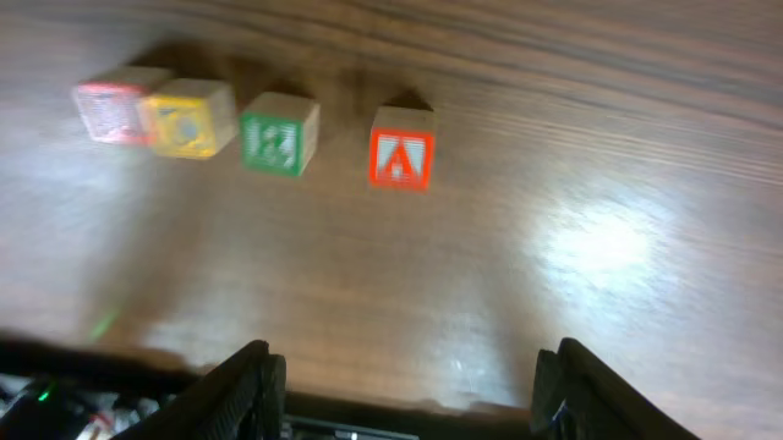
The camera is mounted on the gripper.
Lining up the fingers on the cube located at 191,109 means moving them 9.1 cm to the left and 4.2 cm up.
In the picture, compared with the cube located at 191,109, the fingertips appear lower.
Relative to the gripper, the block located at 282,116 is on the left.
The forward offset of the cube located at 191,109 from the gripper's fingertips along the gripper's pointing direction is 11.3 cm.
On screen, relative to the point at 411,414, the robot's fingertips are higher.
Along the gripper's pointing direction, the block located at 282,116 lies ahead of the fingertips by 11.5 cm.
